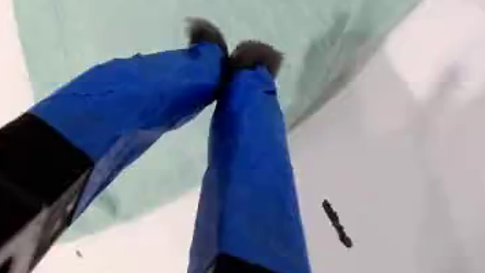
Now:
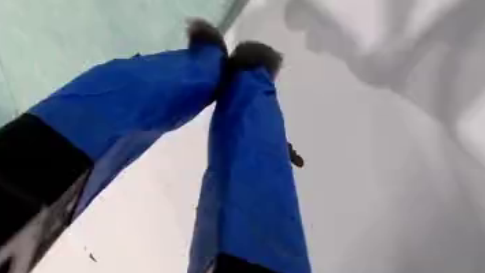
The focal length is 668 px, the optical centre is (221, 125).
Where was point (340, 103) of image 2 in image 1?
[393, 200]
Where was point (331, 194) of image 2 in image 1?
out of view
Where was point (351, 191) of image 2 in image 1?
out of view
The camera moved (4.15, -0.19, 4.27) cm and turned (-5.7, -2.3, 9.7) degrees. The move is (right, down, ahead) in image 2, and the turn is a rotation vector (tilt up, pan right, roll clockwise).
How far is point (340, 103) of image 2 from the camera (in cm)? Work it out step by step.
In image 1: (393, 200)
Lens distortion: small
With the camera's turn undone = (393, 200) rotated by (5.7, 2.3, -9.7) degrees = (426, 102)
Parallax in x = 426 - 340 = 86 px
Pixels from centre = 426 - 221 = 205 px
Depth = (focal length × move right - pixels from centre × move ahead) / parallax = (668 × 4.15 - 205 × 4.27) / 86 = (2772.2 - 875.35) / 86 = 1896.85 / 86 = 22.1 cm
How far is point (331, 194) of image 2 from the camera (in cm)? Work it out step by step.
In image 1: out of view, so can't triangulate
Depth by eye ≈ 22.8 cm
